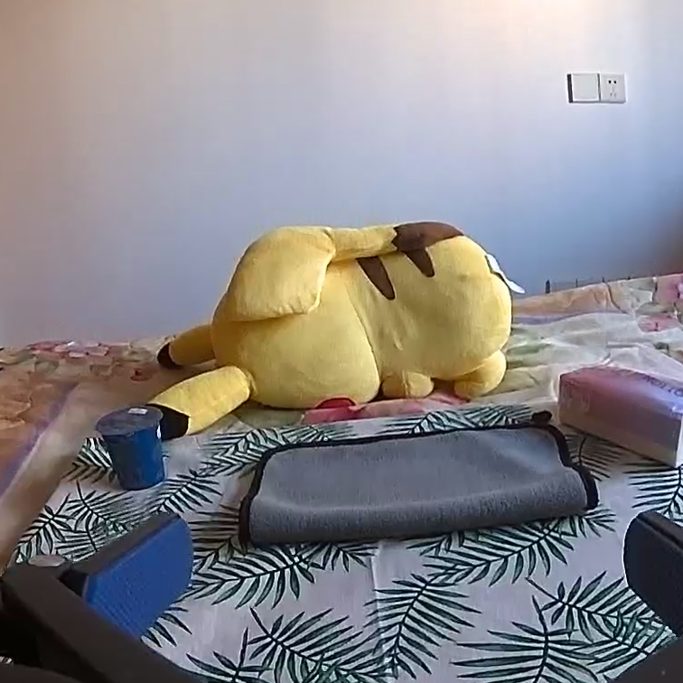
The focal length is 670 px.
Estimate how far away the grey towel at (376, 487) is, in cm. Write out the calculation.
True size ≈ 28.1 cm
Endpoints: (245, 500), (582, 469)
Size in pixels = √((582 - 245)² + (500 - 469)²) = 338 px
Depth = focal length · true size / size in pixels = 670 · 28.1 / 338 = 55.7 cm
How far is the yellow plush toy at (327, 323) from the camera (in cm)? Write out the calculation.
True size ≈ 21.3 cm
Endpoints: (316, 227), (337, 398)
Size in pixels = √((337 - 316)² + (398 - 227)²) = 172 px
Depth = focal length · true size / size in pixels = 670 · 21.3 / 172 = 83.0 cm
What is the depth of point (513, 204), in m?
1.82
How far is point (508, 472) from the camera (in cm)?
58.9
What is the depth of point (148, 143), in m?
1.67
